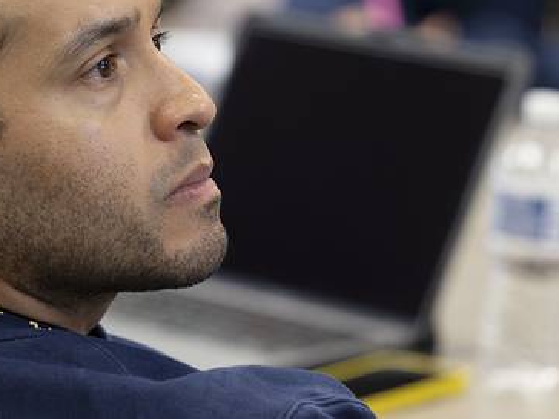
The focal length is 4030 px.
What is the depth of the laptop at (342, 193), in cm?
329.7
